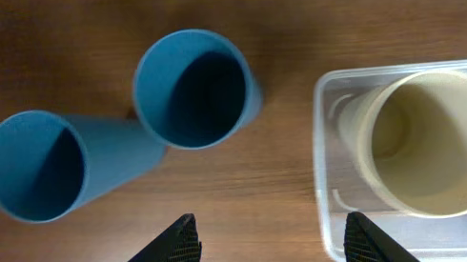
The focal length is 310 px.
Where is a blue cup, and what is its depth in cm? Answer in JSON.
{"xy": [59, 158], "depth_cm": 31.8}
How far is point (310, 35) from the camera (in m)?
0.390
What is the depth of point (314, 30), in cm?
38.9
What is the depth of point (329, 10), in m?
0.387
